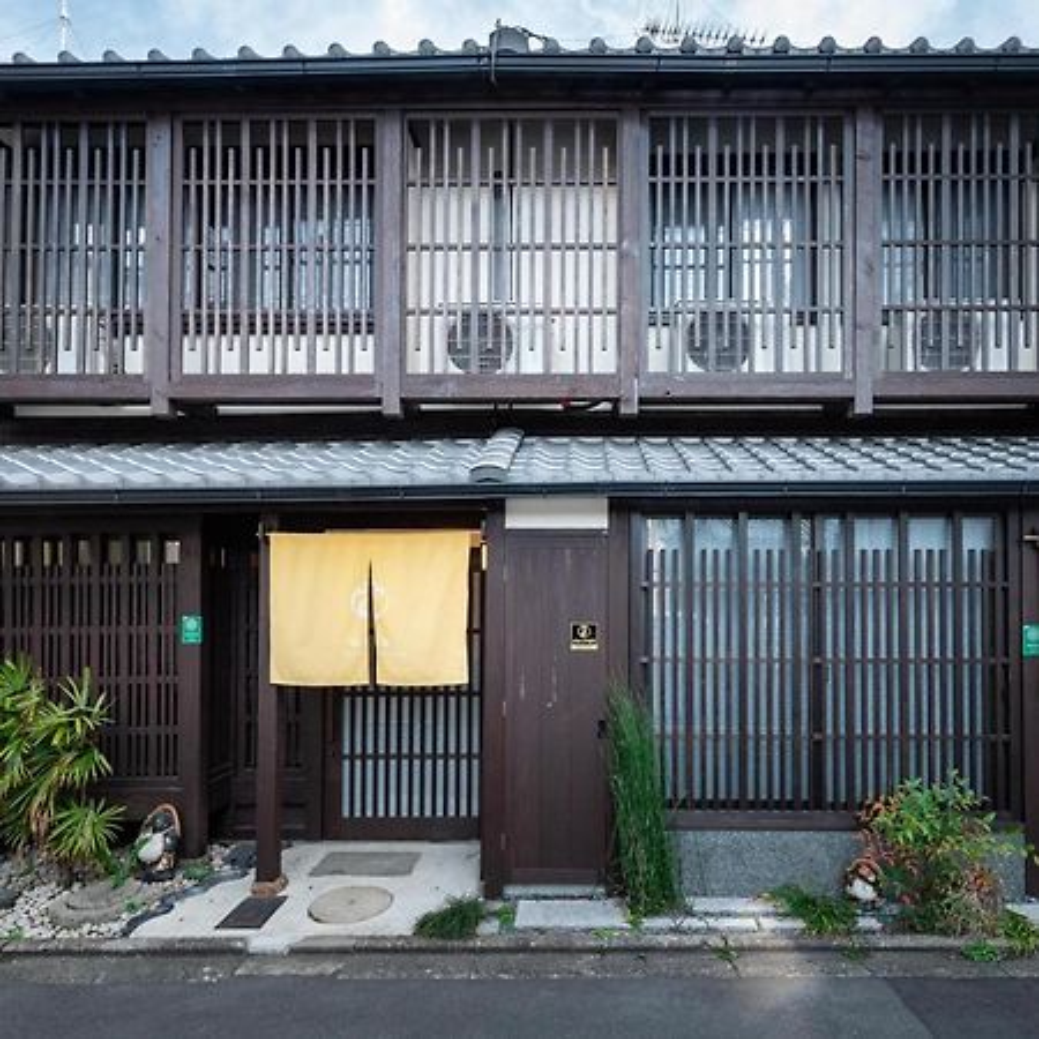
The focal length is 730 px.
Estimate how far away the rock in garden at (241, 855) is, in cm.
689.1
